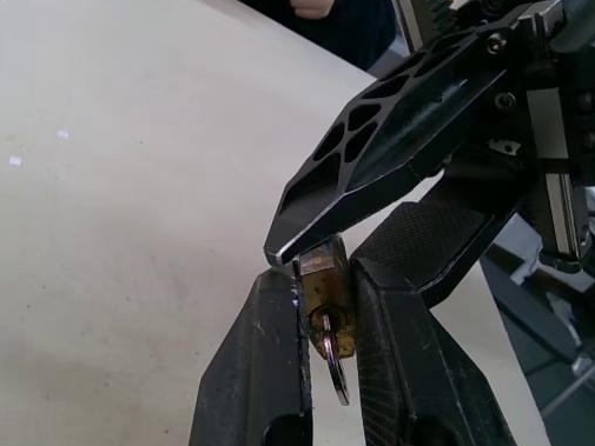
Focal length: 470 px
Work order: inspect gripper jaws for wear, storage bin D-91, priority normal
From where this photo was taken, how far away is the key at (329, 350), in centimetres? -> 9.2
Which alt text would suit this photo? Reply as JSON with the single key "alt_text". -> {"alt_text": "Black gripper jaws around a small worn brass-coloured object above a pale tabletop"}
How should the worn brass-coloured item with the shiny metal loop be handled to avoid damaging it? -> Hold it firmly by its solid body and avoid bending the thin metal loop.
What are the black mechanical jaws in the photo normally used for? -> Gripping and holding objects
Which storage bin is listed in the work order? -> The work order lists storage bin D-91.
